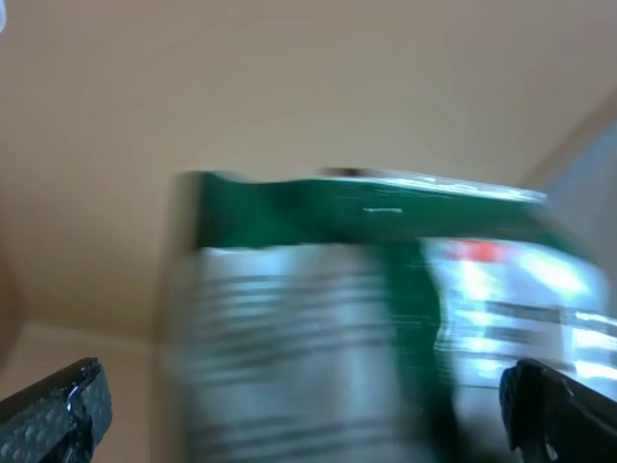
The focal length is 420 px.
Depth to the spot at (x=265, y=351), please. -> 0.097 m.
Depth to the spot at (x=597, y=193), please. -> 0.629 m.
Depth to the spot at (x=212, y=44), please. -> 0.450 m.
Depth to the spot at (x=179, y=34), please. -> 0.441 m.
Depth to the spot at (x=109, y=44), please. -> 0.449 m.
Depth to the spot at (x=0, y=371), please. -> 0.793 m.
